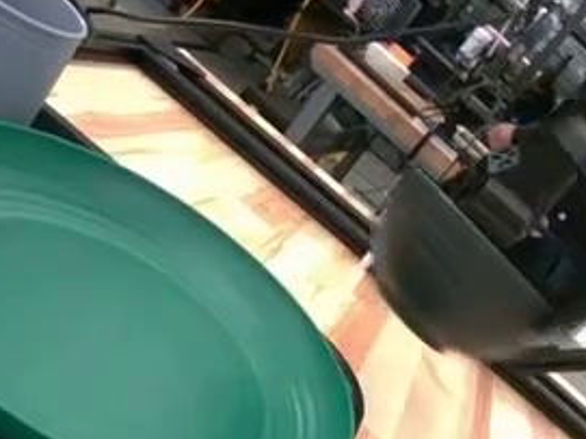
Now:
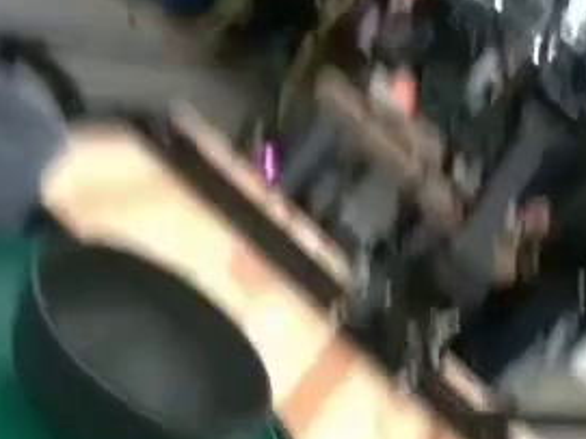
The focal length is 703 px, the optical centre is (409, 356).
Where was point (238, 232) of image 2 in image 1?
[259, 171]
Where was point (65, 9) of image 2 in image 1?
out of view
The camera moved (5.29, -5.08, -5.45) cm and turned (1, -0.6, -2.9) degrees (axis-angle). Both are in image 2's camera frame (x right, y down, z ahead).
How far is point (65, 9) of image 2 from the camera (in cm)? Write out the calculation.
In image 1: out of view, so can't triangulate
Depth ≈ 318.7 cm
